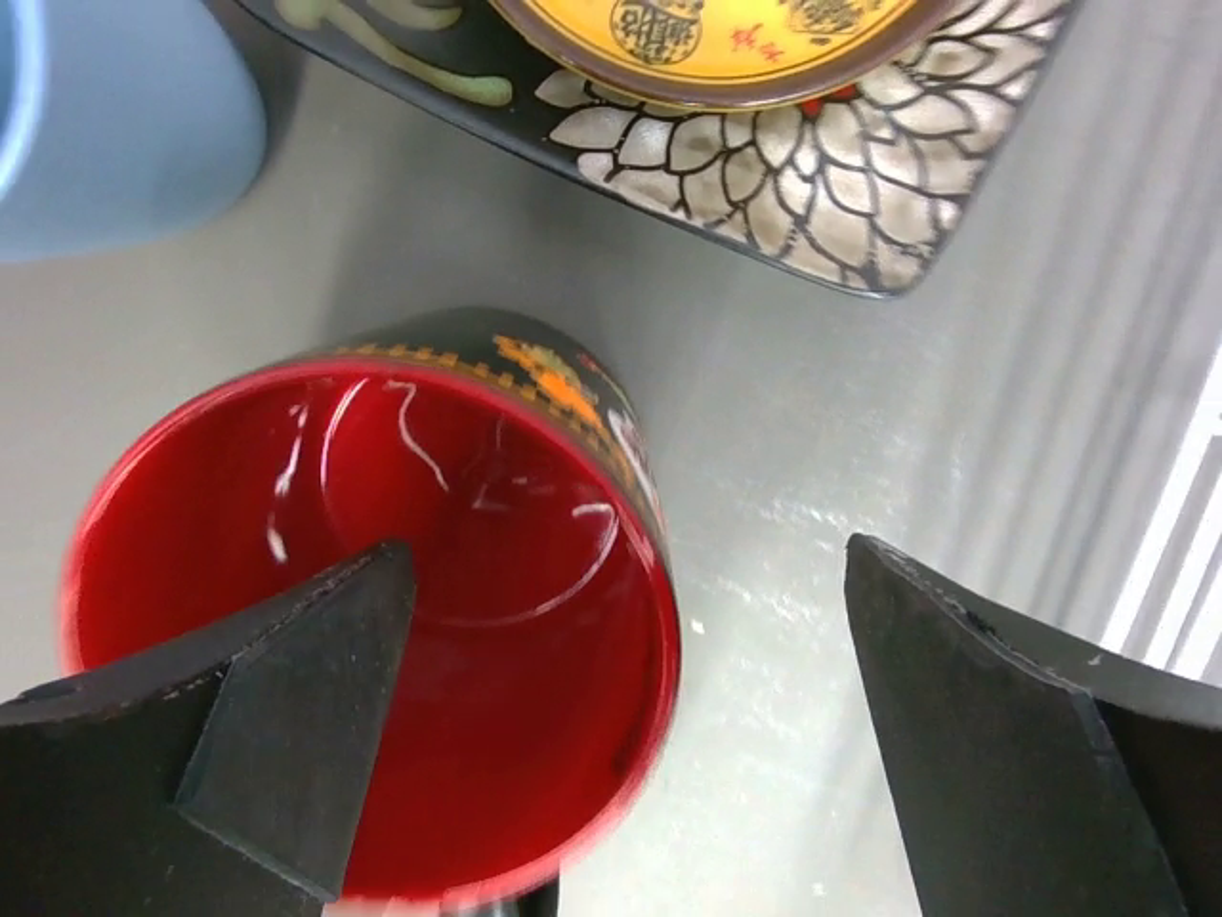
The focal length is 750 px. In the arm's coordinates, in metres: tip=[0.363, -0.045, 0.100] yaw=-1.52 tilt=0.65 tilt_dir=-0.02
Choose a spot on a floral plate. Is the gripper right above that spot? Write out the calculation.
Floral plate: pixel (821, 182)
Where the gripper would land: (625, 555)
Gap right in the picture ≈ 0.054 m
Gap up in the picture ≈ 0.079 m
Picture right, in the arm's axes = (cos(yaw), sin(yaw)) = (cos(-1.52), sin(-1.52)) = (0.051, -0.999)
Picture up, in the arm's axes = (-sin(yaw), cos(yaw)) = (0.999, 0.051)
Move = gap right * picture right + gap up * picture up = 0.054 * (0.051, -0.999) + 0.079 * (0.999, 0.051) = (0.082, -0.050) m
New position = tip + move = (0.363, -0.045) + (0.082, -0.050) = (0.445, -0.095) m
Distance to move = sqrt(0.082^2 + (-0.050)^2) = 0.096 m
Lined up (within 0.02 m)? 0.096 >= 0.02, so no
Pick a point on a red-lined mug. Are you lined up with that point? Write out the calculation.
Red-lined mug: pixel (440, 574)
Where the gripper would land: (625, 555)
Gap right in the picture ≈ -0.053 m
Gap up in the picture ≈ -0.030 m
Picture right, in the arm's axes = (cos(yaw), sin(yaw)) = (cos(-1.52), sin(-1.52)) = (0.051, -0.999)
Picture up, in the arm's axes = (-sin(yaw), cos(yaw)) = (0.999, 0.051)
Move = gap right * picture right + gap up * picture up = -0.053 * (0.051, -0.999) + (-0.030) * (0.999, 0.051) = (-0.033, 0.051) m
New position = tip + move = (0.363, -0.045) + (-0.033, 0.051) = (0.330, 0.006) m
Distance to move = sqrt((-0.033)^2 + 0.051^2) = 0.061 m
Lined up (within 0.02 m)? 0.061 >= 0.02, so no
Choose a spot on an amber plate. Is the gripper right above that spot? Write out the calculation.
Amber plate: pixel (707, 39)
Where the gripper would land: (625, 555)
Gap right in the picture ≈ 0.024 m
Gap up in the picture ≈ 0.113 m
Picture right, in the arm's axes = (cos(yaw), sin(yaw)) = (cos(-1.52), sin(-1.52)) = (0.051, -0.999)
Picture up, in the arm's axes = (-sin(yaw), cos(yaw)) = (0.999, 0.051)
Move = gap right * picture right + gap up * picture up = 0.024 * (0.051, -0.999) + 0.113 * (0.999, 0.051) = (0.114, -0.018) m
New position = tip + move = (0.363, -0.045) + (0.114, -0.018) = (0.477, -0.063) m
Distance to move = sqrt(0.114^2 + (-0.018)^2) = 0.115 m
Lined up (within 0.02 m)? 0.115 >= 0.02, so no
